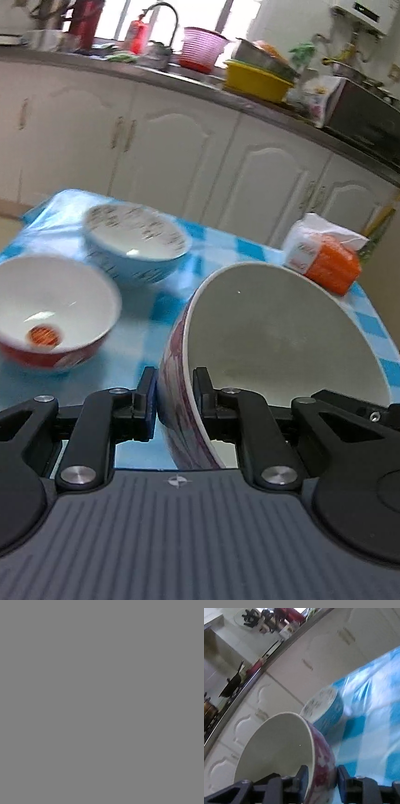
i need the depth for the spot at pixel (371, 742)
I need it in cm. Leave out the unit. 27.3
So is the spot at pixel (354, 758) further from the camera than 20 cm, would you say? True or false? true
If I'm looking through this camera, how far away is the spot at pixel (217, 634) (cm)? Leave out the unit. 167.9
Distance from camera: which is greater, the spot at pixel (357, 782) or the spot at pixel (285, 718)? spot at pixel (285, 718)
